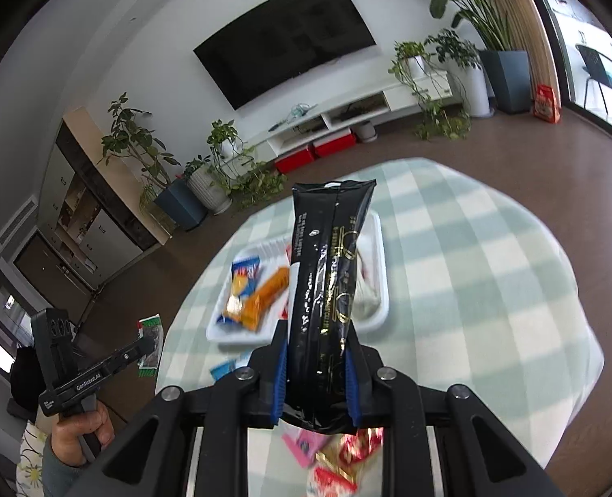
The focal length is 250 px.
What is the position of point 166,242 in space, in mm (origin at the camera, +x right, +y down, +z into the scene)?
(-1779, -103, 2810)

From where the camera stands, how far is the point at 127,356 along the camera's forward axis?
20.0cm

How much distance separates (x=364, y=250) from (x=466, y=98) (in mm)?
1913

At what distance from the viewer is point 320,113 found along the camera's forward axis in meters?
1.694

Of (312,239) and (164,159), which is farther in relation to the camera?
(164,159)

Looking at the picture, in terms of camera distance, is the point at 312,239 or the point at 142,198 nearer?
the point at 312,239

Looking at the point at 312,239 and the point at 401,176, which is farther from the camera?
the point at 401,176

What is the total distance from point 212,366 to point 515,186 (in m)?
1.366

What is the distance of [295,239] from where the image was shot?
0.420 ft

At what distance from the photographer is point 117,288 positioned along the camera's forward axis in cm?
289.3

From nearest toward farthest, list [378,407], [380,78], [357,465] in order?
[378,407] < [357,465] < [380,78]

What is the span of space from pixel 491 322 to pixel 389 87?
180.1cm

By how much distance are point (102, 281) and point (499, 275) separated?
5.409 metres

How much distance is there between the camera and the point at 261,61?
1621 mm

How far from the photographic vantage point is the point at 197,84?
70.09 inches

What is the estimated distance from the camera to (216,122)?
1.932m

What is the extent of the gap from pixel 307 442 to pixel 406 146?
1778mm

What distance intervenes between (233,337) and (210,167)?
6.902ft

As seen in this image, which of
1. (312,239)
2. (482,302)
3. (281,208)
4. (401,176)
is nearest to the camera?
(312,239)

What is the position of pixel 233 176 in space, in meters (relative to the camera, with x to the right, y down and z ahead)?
(-0.652, -0.647, 2.109)

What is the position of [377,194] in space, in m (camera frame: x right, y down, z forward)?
(0.131, -0.100, 0.438)

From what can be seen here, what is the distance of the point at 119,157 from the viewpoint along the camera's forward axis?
2.239 m

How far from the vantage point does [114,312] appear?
2367 millimetres
